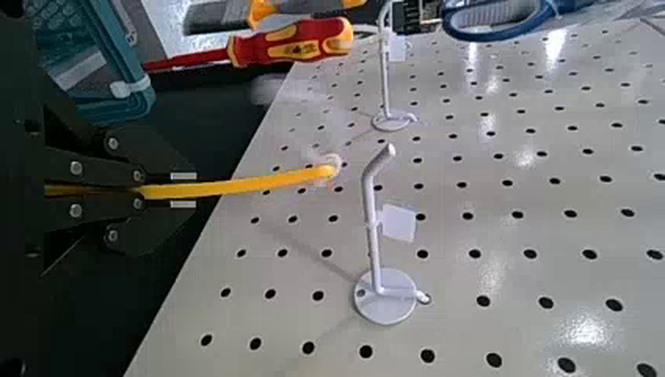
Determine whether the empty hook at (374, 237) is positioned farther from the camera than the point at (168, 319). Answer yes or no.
no
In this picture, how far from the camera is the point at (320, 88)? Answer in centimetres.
38.3 centimetres
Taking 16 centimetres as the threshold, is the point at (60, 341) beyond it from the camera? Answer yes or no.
yes
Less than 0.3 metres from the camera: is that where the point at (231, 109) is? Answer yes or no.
no
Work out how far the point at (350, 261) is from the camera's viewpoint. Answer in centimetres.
20.3 centimetres
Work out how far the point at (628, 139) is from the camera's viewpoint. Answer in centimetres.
23.6 centimetres
